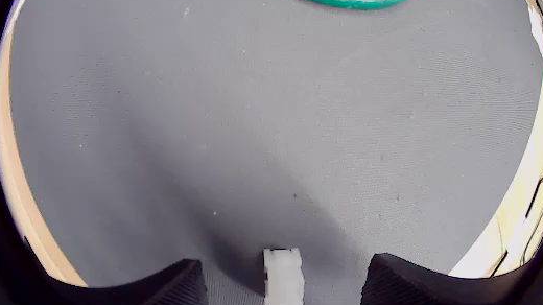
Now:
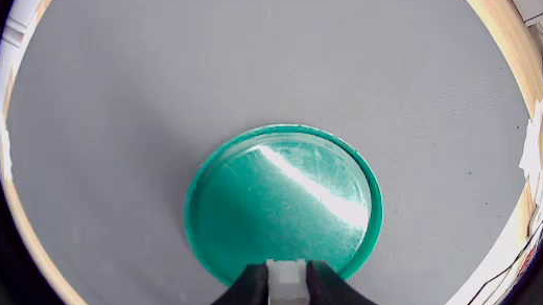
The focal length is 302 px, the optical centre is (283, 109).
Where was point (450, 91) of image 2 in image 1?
out of view
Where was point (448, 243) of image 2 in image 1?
[496, 38]
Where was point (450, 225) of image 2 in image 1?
[489, 16]
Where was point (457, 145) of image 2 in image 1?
out of view
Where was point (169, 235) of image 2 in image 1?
out of view
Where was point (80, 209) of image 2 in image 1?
out of view
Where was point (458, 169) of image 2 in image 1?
out of view
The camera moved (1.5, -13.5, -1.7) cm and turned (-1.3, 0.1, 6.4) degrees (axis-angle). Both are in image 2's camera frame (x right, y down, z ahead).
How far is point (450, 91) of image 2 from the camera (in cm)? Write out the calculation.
In image 1: out of view, so can't triangulate
Depth: about 13.4 cm
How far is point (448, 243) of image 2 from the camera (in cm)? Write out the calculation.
In image 1: (496, 38)
Lens distortion: too large to triangulate
Depth: about 12.5 cm
